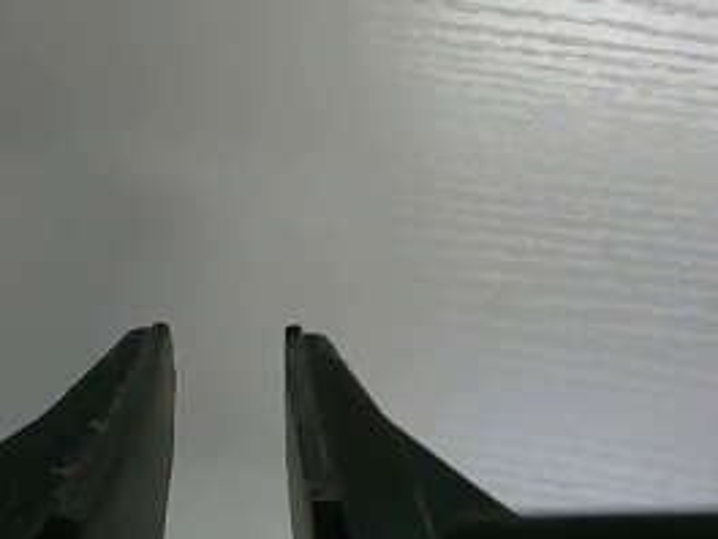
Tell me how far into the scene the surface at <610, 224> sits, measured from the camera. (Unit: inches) 7.9 inches
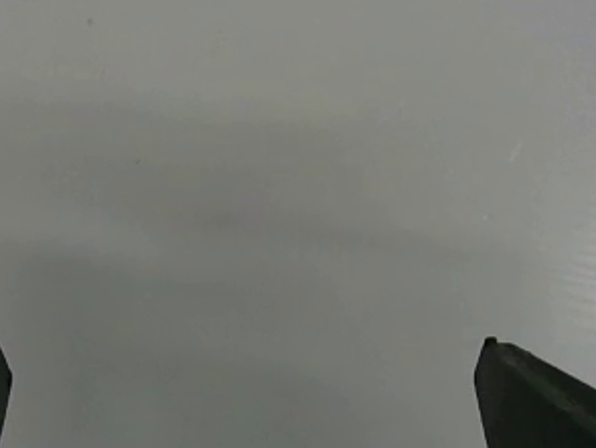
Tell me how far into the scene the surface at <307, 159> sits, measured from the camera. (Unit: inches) 10.2 inches
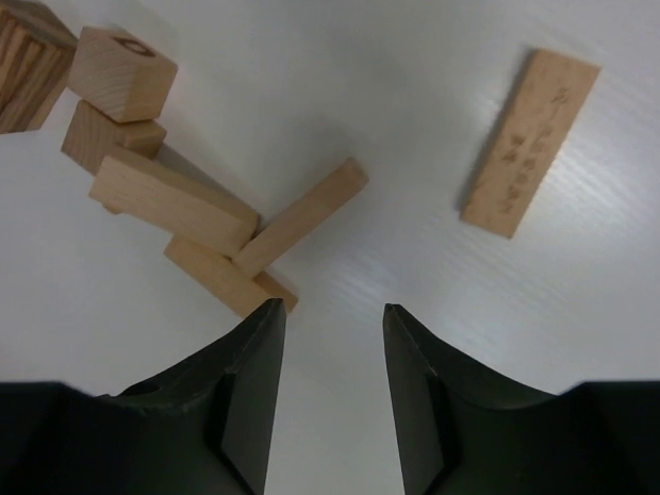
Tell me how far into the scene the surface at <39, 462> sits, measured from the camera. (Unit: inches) 1.3 inches
